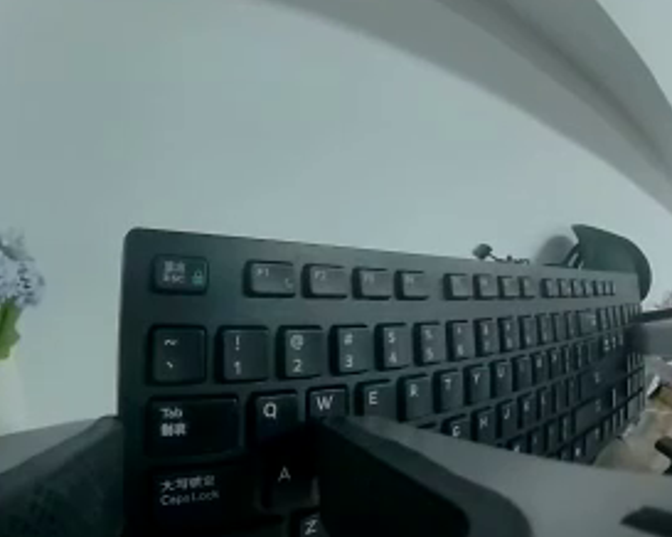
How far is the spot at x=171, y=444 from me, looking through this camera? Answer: Roughly 8.6 cm.
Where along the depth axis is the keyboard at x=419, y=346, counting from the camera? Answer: Roughly 13.0 cm.
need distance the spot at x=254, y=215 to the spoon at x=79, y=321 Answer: No spoon in view.
